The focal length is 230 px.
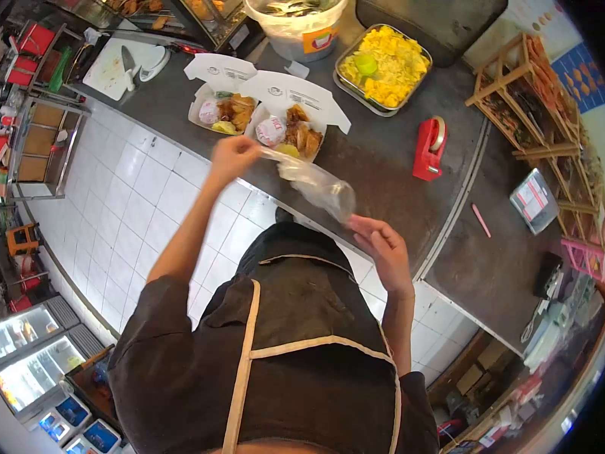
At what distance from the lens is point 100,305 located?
65.05 inches

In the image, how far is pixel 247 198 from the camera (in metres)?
1.43

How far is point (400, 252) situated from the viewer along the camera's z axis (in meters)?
0.37

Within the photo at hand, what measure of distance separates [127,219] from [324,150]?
1699 mm

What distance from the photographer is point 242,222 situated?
143.6 cm

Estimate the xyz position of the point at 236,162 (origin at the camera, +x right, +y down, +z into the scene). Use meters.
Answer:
(-0.114, -0.113, 0.385)

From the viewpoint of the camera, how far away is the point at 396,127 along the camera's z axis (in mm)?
558

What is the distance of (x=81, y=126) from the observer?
4.424 feet

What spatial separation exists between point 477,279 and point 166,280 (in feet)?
2.80

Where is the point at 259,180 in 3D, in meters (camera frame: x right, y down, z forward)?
(-0.114, -0.125, 0.600)

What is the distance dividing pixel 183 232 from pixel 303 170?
0.23m

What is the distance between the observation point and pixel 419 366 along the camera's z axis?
1599 millimetres

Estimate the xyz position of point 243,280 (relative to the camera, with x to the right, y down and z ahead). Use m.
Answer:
(-0.096, 0.088, 0.367)

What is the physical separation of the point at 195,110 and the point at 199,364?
633 mm

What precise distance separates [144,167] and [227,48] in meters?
1.40

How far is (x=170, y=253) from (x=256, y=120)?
1.383ft

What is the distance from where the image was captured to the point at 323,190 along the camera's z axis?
0.39m

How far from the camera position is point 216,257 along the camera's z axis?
1.49 meters
